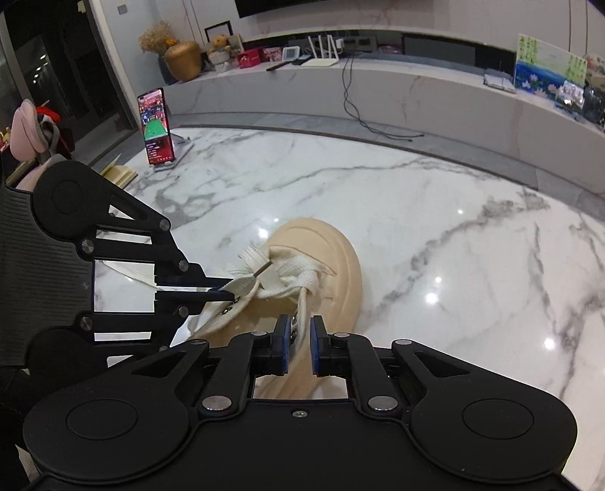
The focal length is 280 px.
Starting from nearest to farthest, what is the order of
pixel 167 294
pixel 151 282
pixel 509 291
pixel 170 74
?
1. pixel 167 294
2. pixel 509 291
3. pixel 151 282
4. pixel 170 74

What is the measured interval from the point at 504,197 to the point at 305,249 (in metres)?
0.30

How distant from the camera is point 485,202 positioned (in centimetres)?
31.9

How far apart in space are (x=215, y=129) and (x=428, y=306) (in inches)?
24.32

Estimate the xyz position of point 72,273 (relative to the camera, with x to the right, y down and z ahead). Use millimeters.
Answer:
(-112, 9, 105)

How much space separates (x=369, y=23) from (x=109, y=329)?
5.536 ft

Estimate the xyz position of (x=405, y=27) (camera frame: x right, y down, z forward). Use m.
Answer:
(0.541, -1.173, 1.036)

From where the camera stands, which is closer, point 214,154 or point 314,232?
point 314,232

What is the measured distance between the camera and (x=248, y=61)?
159.4 centimetres

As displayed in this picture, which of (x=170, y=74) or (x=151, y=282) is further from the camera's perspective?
(x=170, y=74)

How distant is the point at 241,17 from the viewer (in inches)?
52.80

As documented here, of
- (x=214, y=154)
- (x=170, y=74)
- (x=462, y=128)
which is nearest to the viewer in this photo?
(x=214, y=154)

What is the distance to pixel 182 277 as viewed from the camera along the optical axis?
16.2 cm

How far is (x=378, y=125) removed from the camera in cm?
133.1

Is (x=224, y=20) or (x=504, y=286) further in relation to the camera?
(x=224, y=20)

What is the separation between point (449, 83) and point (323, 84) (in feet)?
2.20

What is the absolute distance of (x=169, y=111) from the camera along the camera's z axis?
7.302ft

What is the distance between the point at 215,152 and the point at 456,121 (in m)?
1.12

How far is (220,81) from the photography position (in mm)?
1661

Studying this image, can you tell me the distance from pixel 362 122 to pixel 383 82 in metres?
0.27

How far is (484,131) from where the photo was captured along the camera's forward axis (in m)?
1.01

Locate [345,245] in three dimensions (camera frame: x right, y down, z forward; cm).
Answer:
(3.9, -0.8, 24.7)

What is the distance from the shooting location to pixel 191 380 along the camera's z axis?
7.0 cm
